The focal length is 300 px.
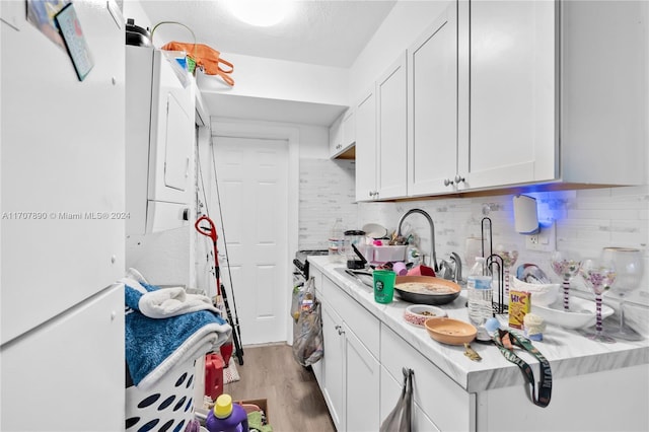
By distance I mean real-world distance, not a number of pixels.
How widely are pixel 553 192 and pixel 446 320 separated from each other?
2.18 feet

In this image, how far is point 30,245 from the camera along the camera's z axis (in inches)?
13.8

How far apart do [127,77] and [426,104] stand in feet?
3.95

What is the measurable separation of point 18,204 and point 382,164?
171 cm

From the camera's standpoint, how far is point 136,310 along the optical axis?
89cm

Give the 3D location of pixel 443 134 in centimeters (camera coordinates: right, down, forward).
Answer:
(51, -35, 128)

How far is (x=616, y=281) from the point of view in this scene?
906 millimetres

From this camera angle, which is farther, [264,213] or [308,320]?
[264,213]

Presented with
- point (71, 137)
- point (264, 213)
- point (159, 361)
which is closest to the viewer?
point (71, 137)

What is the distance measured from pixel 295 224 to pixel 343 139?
3.08 feet

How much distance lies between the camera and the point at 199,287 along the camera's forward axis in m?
2.75

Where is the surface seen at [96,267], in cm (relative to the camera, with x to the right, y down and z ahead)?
(-39, 9, 51)

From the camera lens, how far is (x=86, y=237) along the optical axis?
1.56 ft

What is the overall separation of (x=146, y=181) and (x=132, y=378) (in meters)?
0.59

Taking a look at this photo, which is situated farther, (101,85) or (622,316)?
(622,316)

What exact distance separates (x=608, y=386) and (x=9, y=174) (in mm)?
1309

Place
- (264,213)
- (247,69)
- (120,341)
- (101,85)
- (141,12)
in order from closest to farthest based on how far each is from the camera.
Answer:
1. (101,85)
2. (120,341)
3. (141,12)
4. (247,69)
5. (264,213)

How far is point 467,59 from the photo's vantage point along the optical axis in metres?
1.13

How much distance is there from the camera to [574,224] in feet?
3.49

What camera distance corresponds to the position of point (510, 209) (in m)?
1.31

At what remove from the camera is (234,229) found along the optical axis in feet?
9.71

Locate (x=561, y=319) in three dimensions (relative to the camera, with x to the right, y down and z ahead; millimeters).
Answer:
(711, 312, 902)

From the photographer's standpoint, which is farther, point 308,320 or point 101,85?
point 308,320
